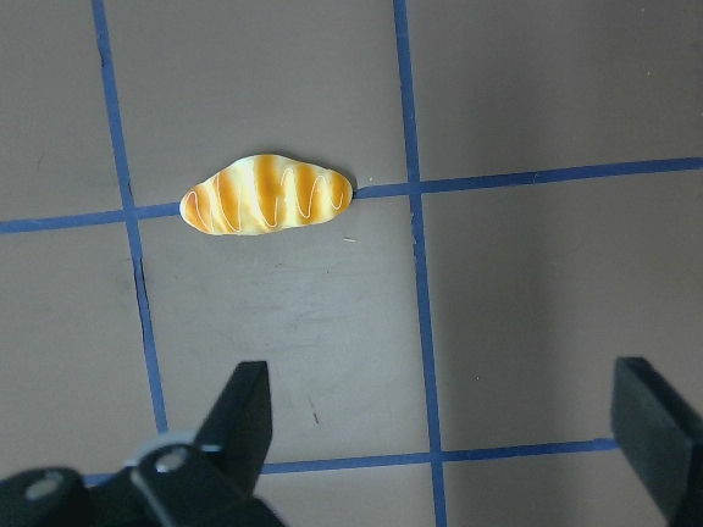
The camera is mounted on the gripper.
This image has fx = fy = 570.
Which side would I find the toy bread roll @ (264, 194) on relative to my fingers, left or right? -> Left
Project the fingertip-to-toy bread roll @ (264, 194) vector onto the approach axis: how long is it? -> Around 0.289 m
